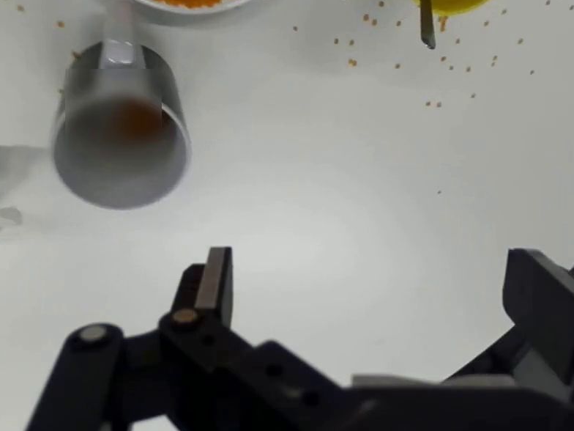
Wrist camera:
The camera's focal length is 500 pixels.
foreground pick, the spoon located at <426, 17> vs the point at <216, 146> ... spoon located at <426, 17>
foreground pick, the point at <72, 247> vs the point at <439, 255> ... point at <72, 247>
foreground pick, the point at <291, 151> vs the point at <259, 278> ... point at <291, 151>
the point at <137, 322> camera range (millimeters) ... 548
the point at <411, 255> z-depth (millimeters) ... 602
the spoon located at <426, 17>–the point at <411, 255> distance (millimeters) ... 344
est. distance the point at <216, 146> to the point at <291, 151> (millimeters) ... 72
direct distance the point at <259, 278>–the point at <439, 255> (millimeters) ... 224
